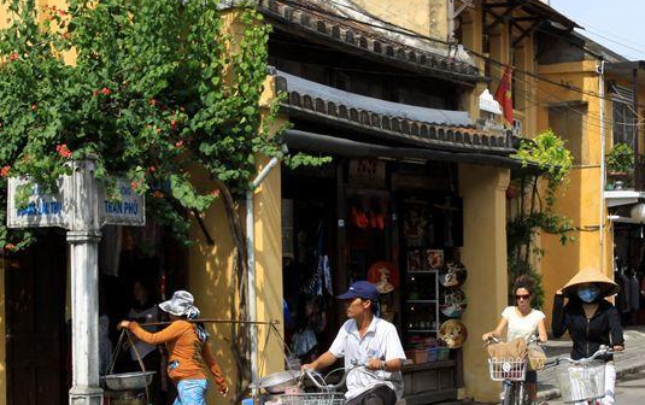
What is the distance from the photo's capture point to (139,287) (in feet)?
44.7

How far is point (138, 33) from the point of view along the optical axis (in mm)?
11901

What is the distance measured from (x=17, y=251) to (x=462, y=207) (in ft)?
23.2

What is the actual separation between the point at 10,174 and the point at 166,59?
1.86m

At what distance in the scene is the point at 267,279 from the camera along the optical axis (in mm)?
13217

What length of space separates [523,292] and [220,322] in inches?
128

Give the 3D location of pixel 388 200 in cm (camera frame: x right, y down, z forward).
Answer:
(93, -3, 1694)

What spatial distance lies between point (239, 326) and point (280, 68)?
3.34 m

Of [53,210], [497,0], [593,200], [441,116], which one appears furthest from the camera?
[593,200]

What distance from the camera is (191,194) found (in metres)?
11.9

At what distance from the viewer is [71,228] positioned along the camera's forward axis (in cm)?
1154

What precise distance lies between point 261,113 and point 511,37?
54.4 ft

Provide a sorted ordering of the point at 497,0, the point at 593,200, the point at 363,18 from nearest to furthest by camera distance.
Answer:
the point at 363,18, the point at 497,0, the point at 593,200

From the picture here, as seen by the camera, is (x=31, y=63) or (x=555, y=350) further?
(x=555, y=350)

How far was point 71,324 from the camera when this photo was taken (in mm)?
12487

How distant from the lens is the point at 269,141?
1260cm

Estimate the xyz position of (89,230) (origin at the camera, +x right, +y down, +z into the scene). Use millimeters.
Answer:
(-2180, 267, 11522)

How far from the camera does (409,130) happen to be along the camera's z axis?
15311 mm

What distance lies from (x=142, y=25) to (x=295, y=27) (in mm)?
2532

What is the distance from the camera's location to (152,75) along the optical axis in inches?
462

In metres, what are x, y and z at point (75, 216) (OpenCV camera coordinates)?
(-2.31, 0.13, 11.52)

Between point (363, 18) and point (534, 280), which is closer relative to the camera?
point (363, 18)

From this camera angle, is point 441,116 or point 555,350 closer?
point 441,116
